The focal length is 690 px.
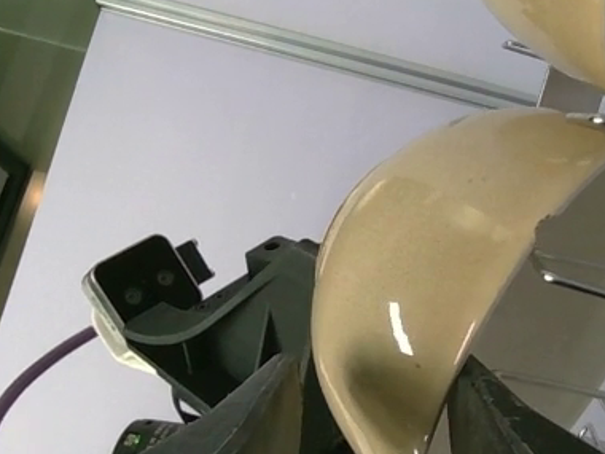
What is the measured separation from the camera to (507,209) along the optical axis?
0.437ft

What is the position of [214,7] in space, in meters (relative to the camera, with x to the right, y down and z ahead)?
(-0.121, -0.309, 1.013)

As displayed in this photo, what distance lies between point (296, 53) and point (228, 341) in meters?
0.803

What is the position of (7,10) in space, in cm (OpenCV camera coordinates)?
(-57.0, -41.9, 143.6)

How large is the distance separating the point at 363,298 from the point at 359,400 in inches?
0.88

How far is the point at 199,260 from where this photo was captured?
35.6cm

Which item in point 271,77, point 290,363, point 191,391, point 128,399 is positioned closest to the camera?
point 290,363

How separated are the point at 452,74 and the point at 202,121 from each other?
0.364 meters

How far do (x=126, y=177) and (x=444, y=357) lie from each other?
36.81 inches

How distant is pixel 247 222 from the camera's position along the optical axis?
0.989 meters

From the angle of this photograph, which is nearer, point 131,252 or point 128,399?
point 131,252

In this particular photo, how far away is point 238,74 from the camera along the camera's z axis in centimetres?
102.8

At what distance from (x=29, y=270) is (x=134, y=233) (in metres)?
0.156

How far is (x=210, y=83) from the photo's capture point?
1030 millimetres

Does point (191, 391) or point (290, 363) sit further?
point (191, 391)

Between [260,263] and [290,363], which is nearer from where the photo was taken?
[290,363]

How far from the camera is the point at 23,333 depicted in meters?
0.994

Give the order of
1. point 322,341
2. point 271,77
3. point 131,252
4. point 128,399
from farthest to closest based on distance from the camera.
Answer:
point 271,77 → point 128,399 → point 131,252 → point 322,341

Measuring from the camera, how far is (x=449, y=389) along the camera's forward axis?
129 millimetres

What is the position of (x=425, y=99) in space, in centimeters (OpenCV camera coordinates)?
(18.1, -18.4, 100.0)

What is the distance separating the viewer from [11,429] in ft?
3.155

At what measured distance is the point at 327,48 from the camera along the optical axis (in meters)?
1.005
